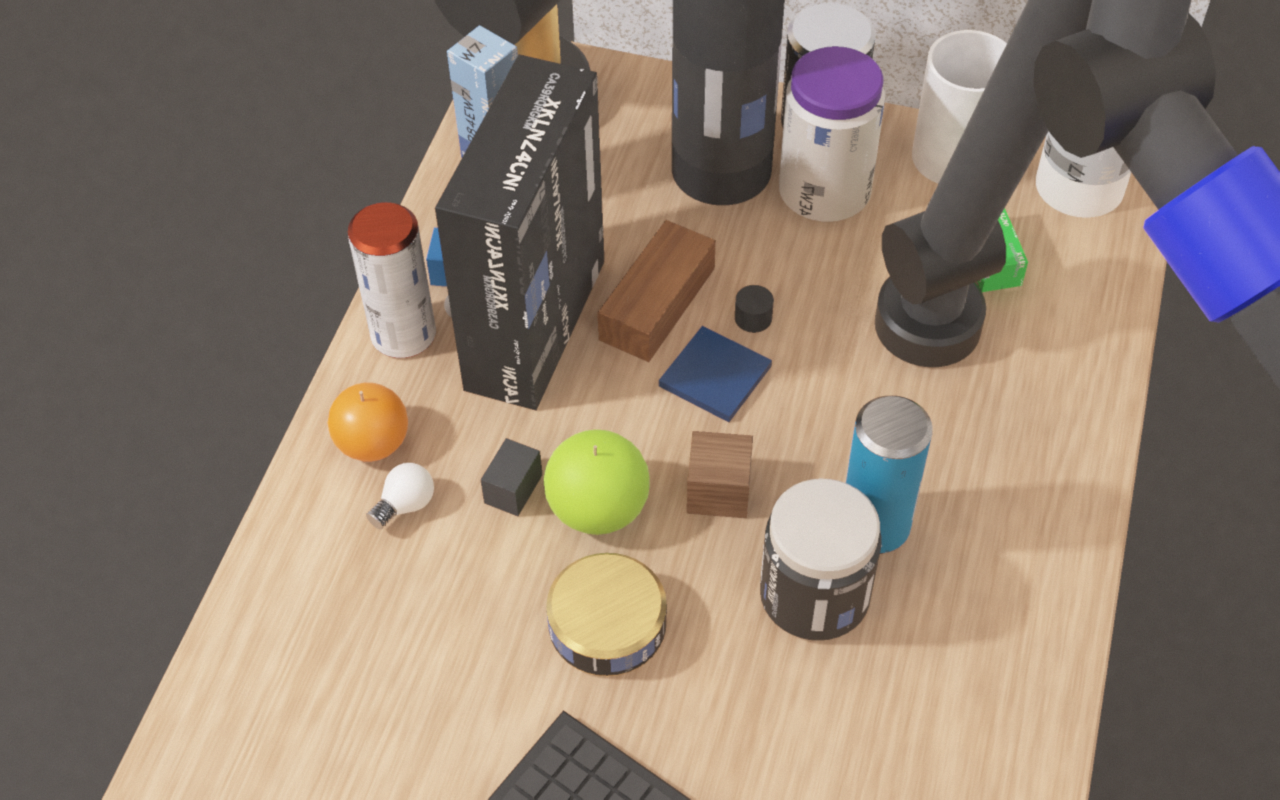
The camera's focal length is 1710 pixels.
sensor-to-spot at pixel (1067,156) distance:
5 feet
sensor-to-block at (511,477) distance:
4 feet
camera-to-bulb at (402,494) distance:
4 feet
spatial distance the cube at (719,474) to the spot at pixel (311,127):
6 feet
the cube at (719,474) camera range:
4 feet
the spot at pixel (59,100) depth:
9 feet
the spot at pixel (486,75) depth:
4 feet
